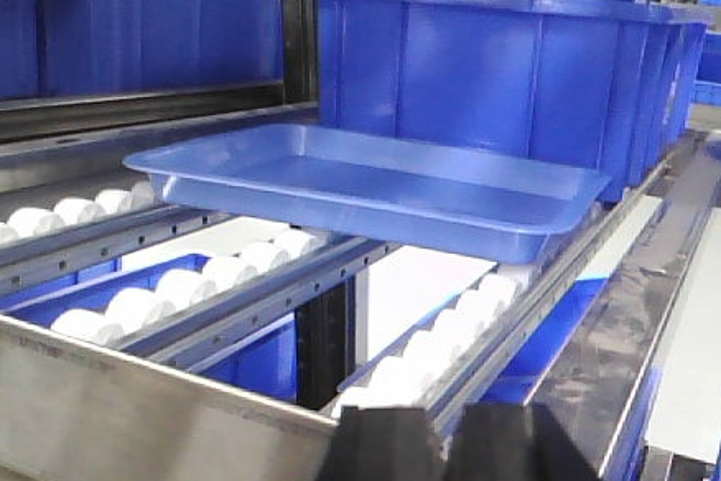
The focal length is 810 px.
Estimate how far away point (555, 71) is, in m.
0.706
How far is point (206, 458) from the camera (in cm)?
31.0
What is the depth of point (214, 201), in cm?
58.4
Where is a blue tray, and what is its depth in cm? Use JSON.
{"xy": [374, 185], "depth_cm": 69.8}
